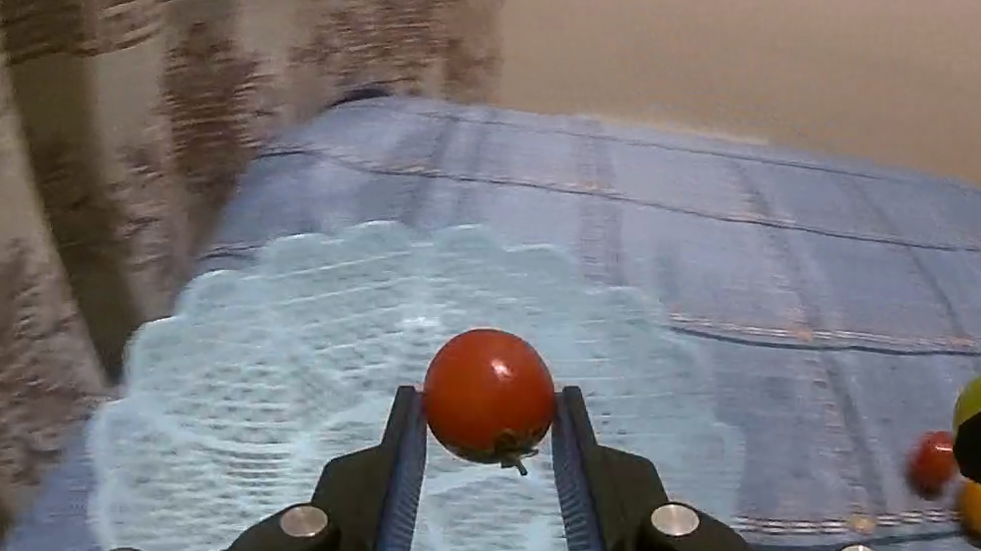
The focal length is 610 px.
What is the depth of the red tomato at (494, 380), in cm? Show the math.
True size: about 2.6 cm
Edge pixels: (468, 459), (510, 334)
Size in the image = sqrt((510 - 468)^2 + (459 - 334)^2) = 132 px
Distance from the camera = focal length * true size / size in the image = 610 * 2.6 / 132 = 12.0 cm
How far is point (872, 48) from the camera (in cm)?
100.8
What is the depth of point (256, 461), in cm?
22.4
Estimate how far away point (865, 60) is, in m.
1.024
